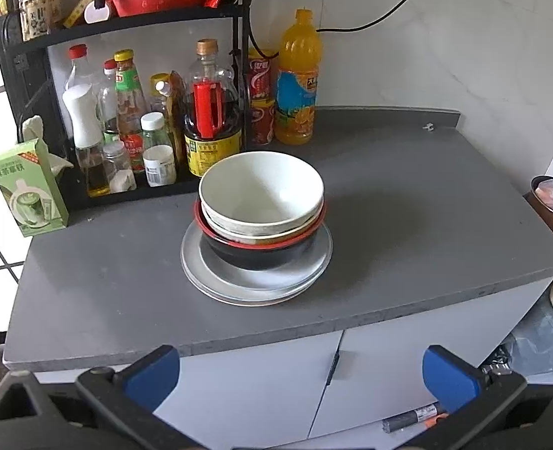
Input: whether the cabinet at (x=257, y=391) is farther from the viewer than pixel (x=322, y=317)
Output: yes
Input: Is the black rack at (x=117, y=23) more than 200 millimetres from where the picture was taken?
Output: yes
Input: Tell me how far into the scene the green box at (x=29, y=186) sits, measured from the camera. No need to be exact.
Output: 489 millimetres
